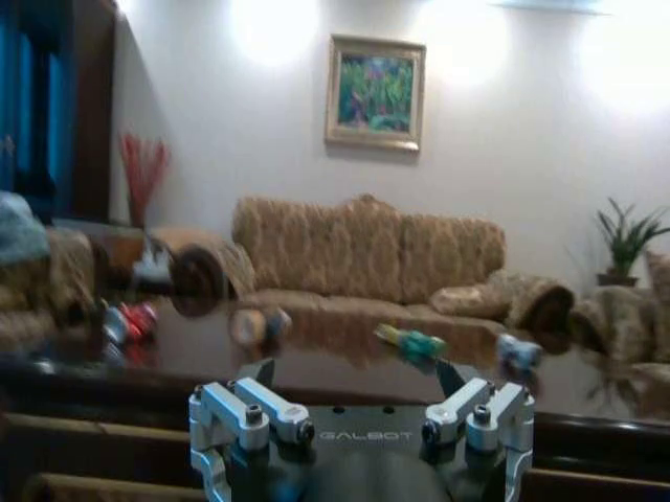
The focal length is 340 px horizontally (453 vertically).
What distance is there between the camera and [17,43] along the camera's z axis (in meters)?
2.450

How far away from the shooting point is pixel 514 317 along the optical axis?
6.117 ft

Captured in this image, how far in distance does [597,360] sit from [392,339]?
676 millimetres

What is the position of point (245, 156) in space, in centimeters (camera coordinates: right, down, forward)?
(-78.4, -64.9, 286.8)

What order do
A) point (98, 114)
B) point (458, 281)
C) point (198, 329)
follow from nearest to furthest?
point (198, 329) → point (458, 281) → point (98, 114)

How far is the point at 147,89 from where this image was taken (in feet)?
9.376

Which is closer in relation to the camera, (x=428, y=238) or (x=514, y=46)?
(x=428, y=238)

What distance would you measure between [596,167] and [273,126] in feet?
8.866

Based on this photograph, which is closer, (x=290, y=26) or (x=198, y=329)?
(x=198, y=329)

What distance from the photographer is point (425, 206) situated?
2838 mm

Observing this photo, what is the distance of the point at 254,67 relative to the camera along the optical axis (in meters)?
2.849

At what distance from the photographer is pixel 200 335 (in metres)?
0.966

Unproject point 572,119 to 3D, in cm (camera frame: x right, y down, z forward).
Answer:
(193.9, -86.7, 279.5)

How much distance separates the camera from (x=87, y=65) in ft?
8.406

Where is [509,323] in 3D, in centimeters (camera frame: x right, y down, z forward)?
(94.3, 26.9, 186.8)

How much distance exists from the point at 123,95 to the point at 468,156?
2.937 meters

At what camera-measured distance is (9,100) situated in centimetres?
245.6

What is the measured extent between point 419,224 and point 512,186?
924mm

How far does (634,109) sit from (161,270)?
3742 millimetres

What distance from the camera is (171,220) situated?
2877 mm

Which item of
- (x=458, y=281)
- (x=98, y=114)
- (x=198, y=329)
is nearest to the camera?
(x=198, y=329)

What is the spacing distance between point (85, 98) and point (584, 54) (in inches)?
156.77

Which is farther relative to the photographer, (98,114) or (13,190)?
(98,114)
